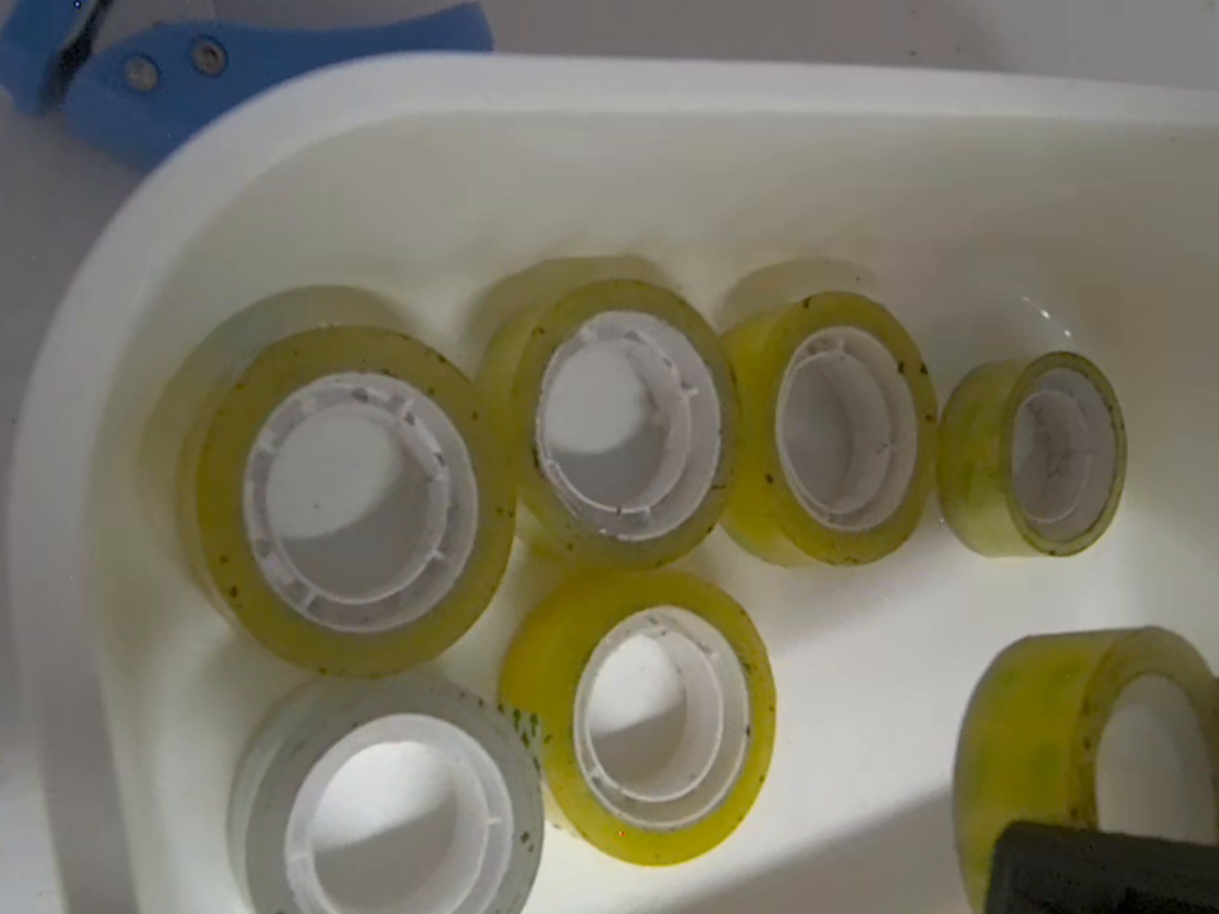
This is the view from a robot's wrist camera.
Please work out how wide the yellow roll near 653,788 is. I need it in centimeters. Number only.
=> 4.4
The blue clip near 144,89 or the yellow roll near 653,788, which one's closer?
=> blue clip
